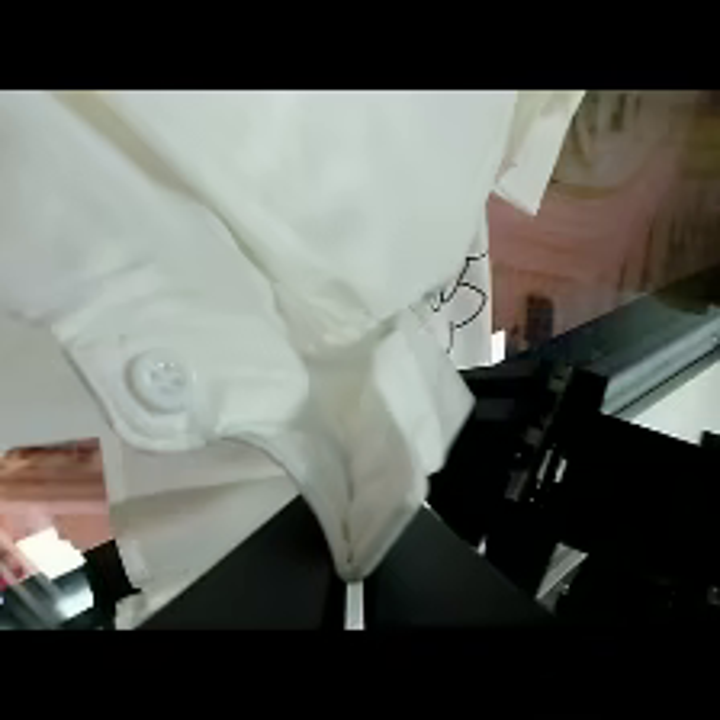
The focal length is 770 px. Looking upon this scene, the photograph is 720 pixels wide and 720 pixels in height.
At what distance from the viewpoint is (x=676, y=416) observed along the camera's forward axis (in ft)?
2.335

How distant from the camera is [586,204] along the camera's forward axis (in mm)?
500

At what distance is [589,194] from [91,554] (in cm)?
37.6

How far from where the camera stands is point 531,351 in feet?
1.658

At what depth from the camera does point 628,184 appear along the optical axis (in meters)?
0.531

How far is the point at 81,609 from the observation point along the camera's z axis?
30.1 centimetres

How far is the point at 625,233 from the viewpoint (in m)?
0.549

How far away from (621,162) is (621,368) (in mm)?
173

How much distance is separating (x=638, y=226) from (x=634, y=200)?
23 mm

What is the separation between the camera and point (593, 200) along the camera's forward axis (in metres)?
0.505

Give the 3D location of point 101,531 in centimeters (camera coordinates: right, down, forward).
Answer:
(-9.1, 6.2, 30.0)

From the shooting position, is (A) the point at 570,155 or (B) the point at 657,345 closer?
(A) the point at 570,155

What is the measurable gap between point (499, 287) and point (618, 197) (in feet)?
0.455

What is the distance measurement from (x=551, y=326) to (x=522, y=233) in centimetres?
8.5

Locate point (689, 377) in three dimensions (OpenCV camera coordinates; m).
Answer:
(0.324, 0.005, 0.708)

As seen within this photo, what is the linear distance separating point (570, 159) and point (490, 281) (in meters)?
0.098

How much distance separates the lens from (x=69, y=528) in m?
0.291

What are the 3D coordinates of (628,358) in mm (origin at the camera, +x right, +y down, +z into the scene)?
(234, -11, 618)

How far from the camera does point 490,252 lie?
0.437 metres
